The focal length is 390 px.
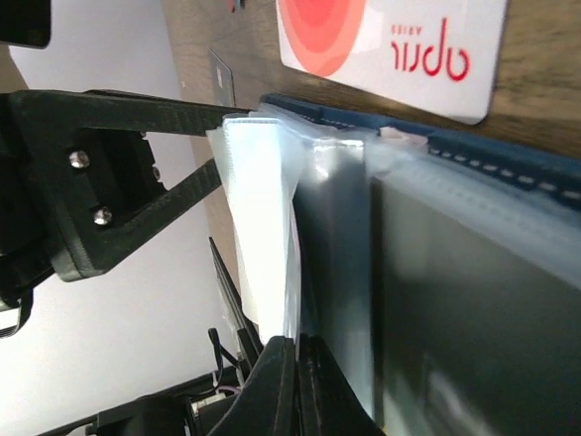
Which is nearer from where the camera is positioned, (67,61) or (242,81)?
(242,81)

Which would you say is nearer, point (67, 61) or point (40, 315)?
point (67, 61)

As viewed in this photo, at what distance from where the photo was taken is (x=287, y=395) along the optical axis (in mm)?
67

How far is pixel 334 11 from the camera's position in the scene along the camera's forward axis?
0.088 metres

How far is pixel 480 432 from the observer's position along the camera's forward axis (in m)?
0.063

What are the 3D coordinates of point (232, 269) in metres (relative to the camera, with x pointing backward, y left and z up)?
(-0.411, 0.061, -0.054)

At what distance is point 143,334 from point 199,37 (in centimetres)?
52.9

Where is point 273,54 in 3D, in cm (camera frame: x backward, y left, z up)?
(-13.4, 0.6, 5.7)

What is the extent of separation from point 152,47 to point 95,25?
0.213 ft

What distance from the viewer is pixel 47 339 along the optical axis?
22.85 inches

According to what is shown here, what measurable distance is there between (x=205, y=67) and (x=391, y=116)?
0.700 feet

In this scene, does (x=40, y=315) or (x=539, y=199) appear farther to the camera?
(x=40, y=315)

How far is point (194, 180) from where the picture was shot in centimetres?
14.5

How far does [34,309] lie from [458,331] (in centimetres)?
64.5

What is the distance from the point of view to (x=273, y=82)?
0.465ft

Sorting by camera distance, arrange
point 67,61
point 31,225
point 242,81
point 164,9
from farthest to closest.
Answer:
point 67,61, point 164,9, point 242,81, point 31,225

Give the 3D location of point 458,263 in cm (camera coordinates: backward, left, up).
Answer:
(-5.8, -2.5, -0.7)

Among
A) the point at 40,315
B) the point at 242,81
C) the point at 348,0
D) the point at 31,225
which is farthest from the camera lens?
the point at 40,315

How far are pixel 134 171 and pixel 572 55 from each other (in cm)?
15.8

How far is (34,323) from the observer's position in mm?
563

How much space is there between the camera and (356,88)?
0.088 m

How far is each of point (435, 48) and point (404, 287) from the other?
43mm

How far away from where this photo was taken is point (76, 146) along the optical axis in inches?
5.08
